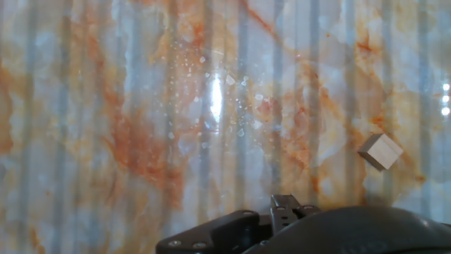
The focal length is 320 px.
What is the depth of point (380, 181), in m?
0.39
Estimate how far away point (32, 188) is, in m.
0.40
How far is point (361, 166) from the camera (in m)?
0.39
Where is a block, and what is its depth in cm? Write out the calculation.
Position in the image: (381, 152)
Edge pixels: (368, 140), (394, 162)
Span in pixels = sqrt((394 - 368)^2 + (162 - 140)^2) = 34 px
Physical span ≈ 3.8 cm
Distance from the camera = focal length * physical span / span in pixels = 320 * 3.8 / 34 = 35.8 cm
